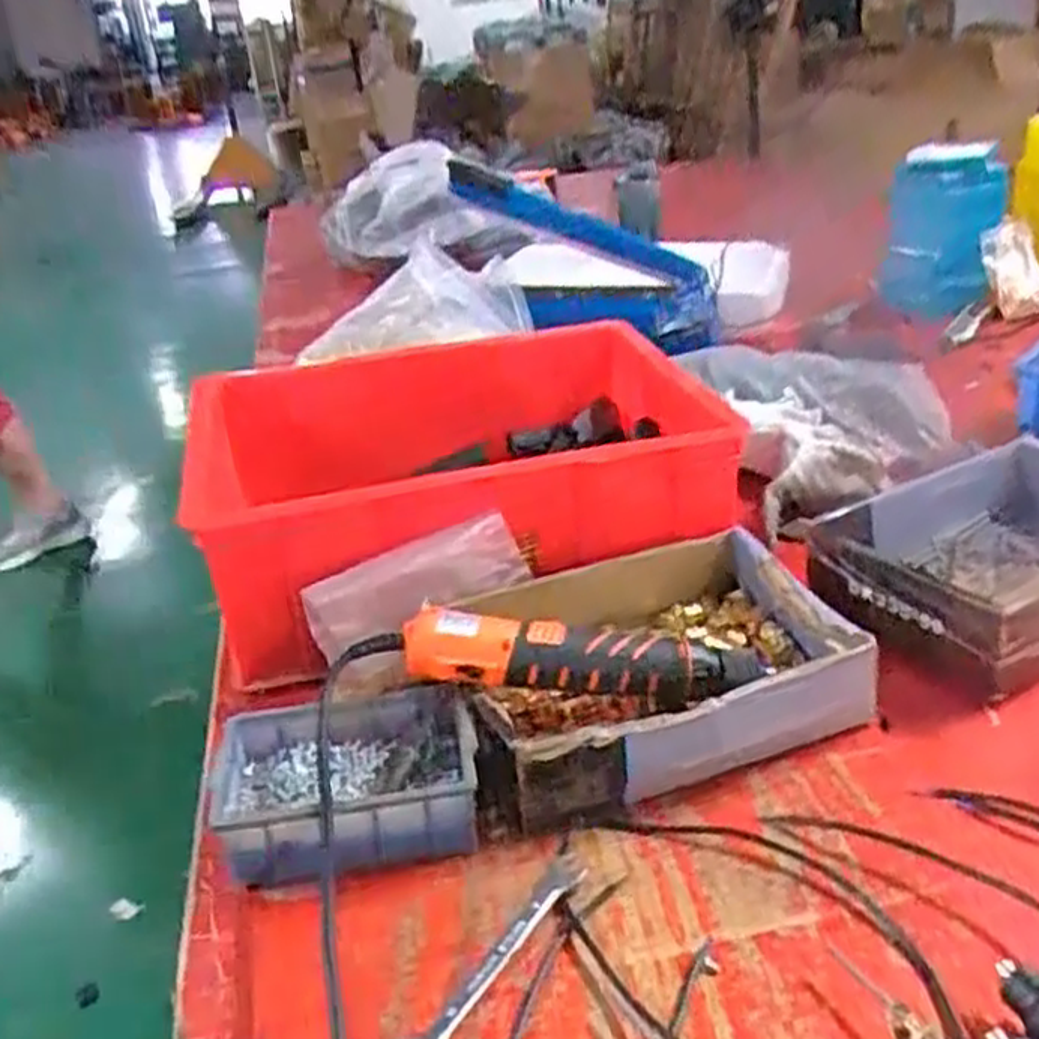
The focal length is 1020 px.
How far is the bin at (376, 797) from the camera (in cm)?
60.2
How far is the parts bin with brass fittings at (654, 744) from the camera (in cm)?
66.6
